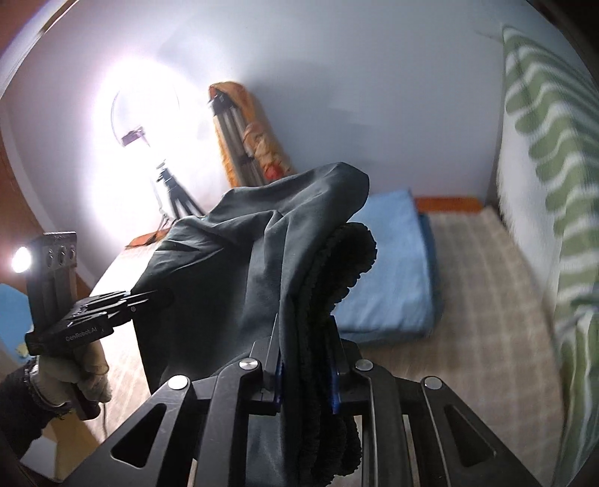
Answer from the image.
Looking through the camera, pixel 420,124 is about 0.336 meters away.
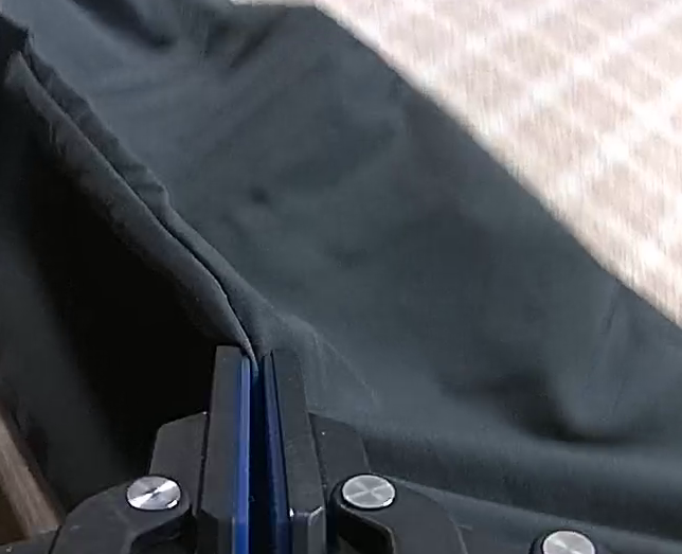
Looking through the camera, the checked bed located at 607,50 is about 0.340 meters away.
